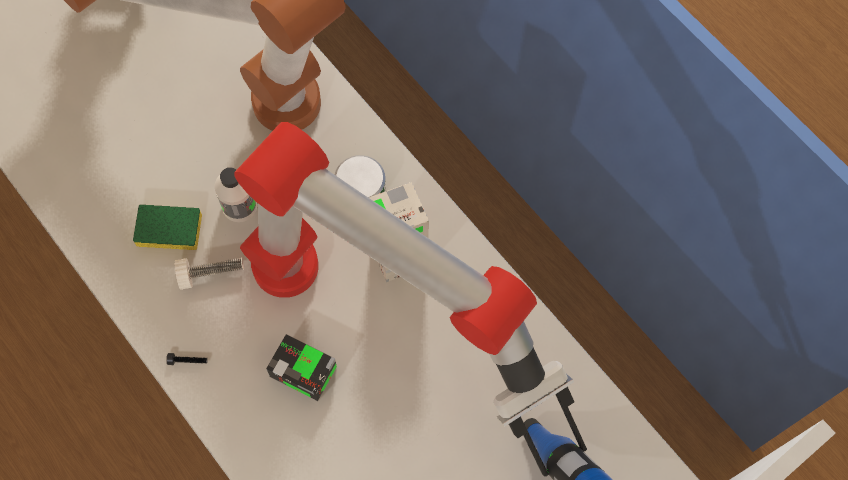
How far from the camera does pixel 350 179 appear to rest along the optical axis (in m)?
1.879

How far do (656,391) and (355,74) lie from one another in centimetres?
100.5

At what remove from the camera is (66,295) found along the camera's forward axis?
8.123 ft

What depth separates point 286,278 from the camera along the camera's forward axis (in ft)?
5.950

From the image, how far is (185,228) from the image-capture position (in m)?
1.852

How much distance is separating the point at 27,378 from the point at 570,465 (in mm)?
1322

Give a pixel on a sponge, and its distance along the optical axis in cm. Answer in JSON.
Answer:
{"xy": [167, 227], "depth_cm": 185.2}

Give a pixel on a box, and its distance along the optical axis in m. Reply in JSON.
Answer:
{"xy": [301, 367], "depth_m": 1.745}

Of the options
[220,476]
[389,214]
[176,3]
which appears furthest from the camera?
[220,476]

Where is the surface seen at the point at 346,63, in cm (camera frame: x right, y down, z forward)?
(-18.4, -41.8, 269.8)

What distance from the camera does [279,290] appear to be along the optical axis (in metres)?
1.808

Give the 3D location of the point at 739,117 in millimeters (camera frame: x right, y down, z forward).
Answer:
(453, -176, 1635)

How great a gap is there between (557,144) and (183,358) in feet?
2.830

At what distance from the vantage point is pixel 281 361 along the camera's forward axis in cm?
174.8

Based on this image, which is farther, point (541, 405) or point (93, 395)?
point (93, 395)

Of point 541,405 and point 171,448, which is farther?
point 171,448

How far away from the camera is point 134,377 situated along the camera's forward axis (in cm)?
241.1

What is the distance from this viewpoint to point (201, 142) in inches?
76.32

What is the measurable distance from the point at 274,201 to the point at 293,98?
1.736ft
